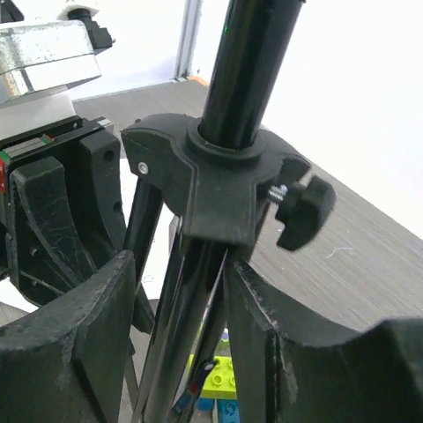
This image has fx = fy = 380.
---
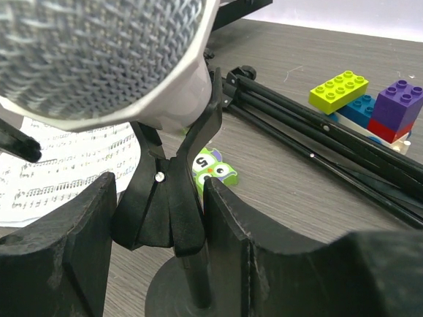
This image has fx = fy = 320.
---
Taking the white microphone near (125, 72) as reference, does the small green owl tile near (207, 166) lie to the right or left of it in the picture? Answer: right
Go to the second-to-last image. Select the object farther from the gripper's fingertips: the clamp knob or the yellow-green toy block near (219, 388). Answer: the yellow-green toy block
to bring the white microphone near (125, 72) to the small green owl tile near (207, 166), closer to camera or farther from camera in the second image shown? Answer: farther
